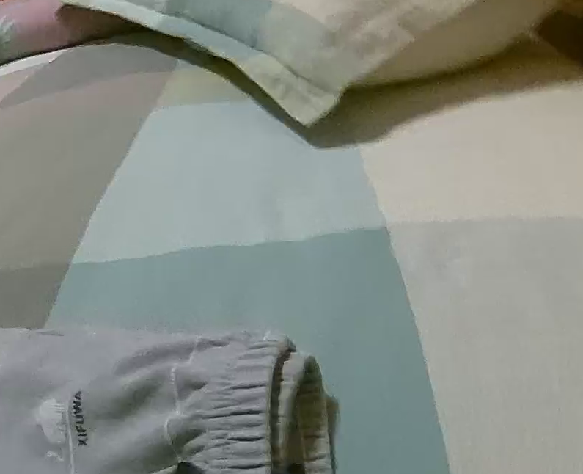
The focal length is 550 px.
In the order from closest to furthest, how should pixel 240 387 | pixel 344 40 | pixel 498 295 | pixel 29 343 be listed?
1. pixel 240 387
2. pixel 29 343
3. pixel 498 295
4. pixel 344 40

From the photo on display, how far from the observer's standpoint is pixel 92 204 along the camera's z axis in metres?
0.34

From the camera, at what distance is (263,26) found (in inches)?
17.40

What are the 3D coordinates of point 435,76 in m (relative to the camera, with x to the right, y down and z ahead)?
(0.138, -0.158, 0.499)

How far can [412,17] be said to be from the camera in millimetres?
405

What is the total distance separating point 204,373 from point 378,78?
33.0cm

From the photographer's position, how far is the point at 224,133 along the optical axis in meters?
0.42

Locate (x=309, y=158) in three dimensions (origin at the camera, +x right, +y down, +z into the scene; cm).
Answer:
(1.3, -5.4, 37.1)

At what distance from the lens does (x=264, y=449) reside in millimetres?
138

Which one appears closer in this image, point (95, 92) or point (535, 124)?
point (535, 124)

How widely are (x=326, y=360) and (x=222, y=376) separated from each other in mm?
60

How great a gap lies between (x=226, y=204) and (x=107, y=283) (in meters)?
0.09

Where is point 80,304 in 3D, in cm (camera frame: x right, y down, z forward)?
(-10.4, 3.1, 25.6)

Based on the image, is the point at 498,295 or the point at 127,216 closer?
the point at 498,295

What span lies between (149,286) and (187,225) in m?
0.06

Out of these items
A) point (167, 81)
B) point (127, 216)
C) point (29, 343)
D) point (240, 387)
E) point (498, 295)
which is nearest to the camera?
point (240, 387)

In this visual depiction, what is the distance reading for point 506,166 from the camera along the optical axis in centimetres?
34.4

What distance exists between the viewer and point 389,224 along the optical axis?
0.29 meters

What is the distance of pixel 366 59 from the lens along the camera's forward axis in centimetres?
39.0

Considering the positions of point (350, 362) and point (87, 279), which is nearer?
point (350, 362)

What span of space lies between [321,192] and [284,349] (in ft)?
0.56

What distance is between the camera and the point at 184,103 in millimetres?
495

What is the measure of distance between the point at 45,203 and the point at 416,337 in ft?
0.89
